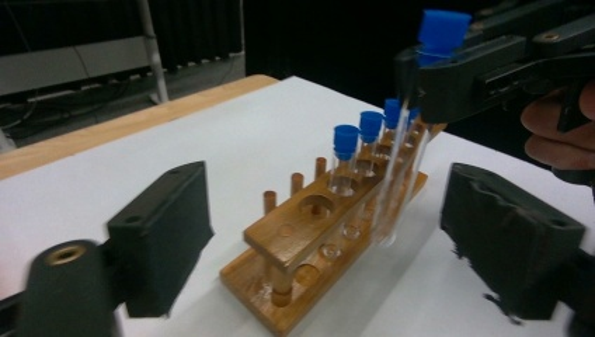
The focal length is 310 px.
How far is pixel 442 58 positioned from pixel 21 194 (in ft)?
1.278

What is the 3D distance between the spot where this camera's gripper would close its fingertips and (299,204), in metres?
0.085

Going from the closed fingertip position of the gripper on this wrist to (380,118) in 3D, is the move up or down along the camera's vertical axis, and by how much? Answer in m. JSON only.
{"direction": "up", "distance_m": 0.043}

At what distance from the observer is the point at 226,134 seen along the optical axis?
1.383 ft

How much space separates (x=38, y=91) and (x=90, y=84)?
0.265m

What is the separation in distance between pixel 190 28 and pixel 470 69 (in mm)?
2439

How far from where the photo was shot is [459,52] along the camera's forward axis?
12.3 centimetres

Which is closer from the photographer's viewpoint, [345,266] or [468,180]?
[468,180]

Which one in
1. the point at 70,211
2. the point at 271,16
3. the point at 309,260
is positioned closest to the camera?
the point at 309,260

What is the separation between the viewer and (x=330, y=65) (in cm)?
122.7

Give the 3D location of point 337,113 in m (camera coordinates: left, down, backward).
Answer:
(-0.064, -0.091, -0.495)

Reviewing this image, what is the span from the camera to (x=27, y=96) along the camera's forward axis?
168.6cm

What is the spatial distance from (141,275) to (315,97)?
0.492m

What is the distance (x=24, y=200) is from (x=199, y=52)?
229.4cm

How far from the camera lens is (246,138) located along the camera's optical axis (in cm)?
41.6

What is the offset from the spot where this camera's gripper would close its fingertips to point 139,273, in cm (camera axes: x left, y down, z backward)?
(4.7, 1.8, 4.1)

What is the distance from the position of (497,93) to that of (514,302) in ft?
0.284

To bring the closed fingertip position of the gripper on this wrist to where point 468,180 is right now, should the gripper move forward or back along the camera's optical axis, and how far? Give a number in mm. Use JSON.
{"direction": "back", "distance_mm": 36}

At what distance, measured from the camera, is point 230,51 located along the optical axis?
2.553 metres

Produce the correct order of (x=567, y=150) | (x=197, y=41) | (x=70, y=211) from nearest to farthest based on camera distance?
(x=567, y=150) → (x=70, y=211) → (x=197, y=41)

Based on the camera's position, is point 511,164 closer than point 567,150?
No

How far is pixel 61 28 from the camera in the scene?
158.3cm

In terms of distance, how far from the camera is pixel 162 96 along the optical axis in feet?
5.708

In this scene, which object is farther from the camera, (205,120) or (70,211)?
(205,120)

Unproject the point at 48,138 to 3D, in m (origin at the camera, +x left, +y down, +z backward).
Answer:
(1.220, -0.151, -1.479)

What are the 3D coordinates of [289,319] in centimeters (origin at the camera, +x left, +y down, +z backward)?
(0.5, 10.3, -20.7)

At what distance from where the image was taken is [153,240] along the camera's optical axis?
0.072 meters
